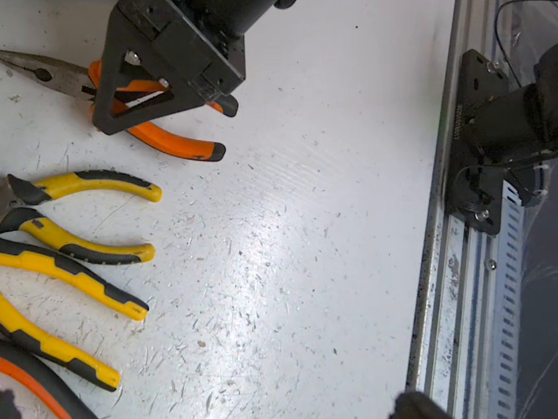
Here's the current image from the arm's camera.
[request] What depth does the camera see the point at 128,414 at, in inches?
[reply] 9.4
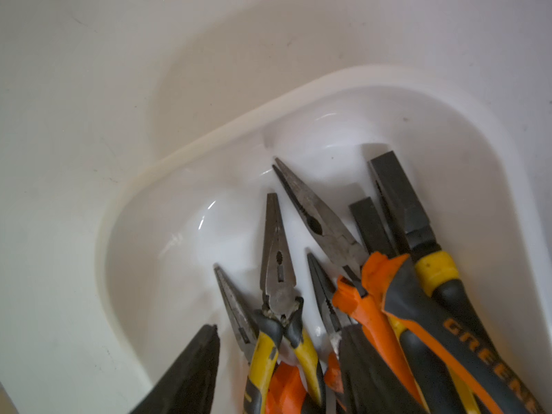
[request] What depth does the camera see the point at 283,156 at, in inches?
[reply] 5.5
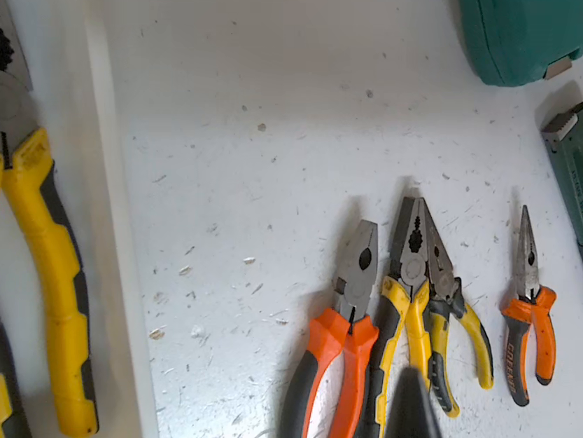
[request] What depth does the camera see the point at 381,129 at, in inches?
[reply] 11.6
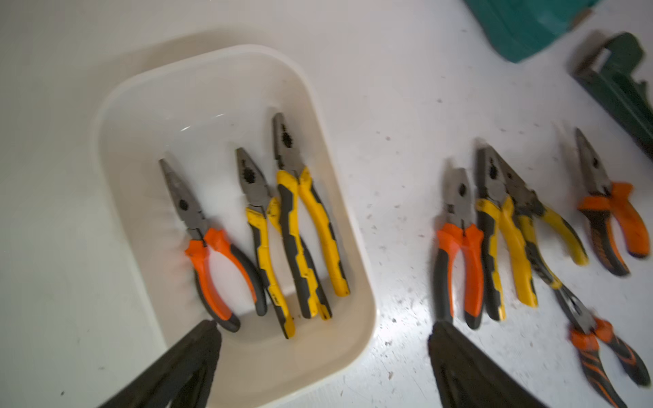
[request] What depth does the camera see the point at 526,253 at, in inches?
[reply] 9.6
